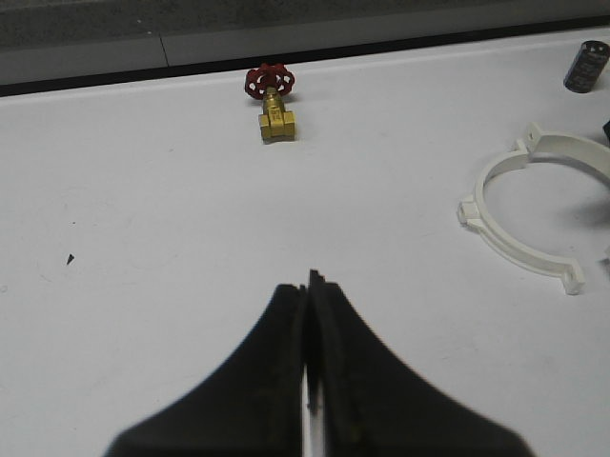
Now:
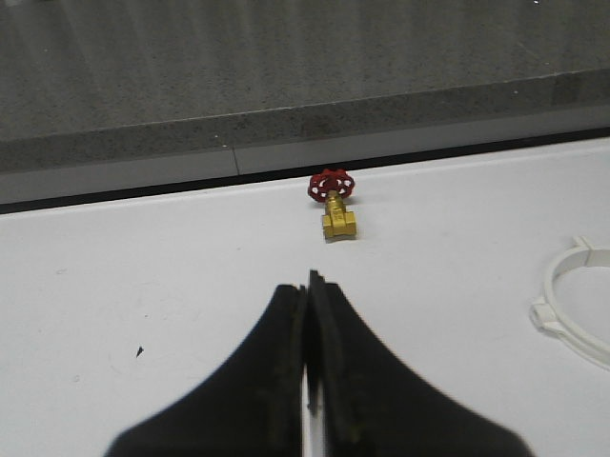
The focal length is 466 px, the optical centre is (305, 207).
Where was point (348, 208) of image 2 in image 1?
[287, 106]
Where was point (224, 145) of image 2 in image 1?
[149, 31]
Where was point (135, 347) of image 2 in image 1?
[65, 254]
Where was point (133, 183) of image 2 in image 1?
[45, 74]
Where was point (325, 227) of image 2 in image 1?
[262, 127]
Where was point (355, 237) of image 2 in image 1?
[293, 138]
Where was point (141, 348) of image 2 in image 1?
[71, 256]
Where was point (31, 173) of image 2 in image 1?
out of view
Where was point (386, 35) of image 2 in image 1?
out of view
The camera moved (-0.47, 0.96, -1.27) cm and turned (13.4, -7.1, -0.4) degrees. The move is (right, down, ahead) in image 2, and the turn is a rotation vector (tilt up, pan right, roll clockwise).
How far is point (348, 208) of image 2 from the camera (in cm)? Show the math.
In image 1: (287, 106)
Lens distortion: small
With the camera's turn undone = (287, 106) rotated by (-13.4, 7.1, 0.4) degrees = (345, 217)
Parallax in y = 217 - 208 = 9 px, too small to triangulate
Depth by eye: about 52.1 cm
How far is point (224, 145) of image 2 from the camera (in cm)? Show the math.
In image 1: (149, 31)
Lens distortion: small
With the camera's turn undone = (149, 31) rotated by (-13.4, 7.1, 0.4) degrees = (219, 150)
Parallax in x = 219 - 224 = -5 px, too small to triangulate
Depth by eye: about 53.8 cm
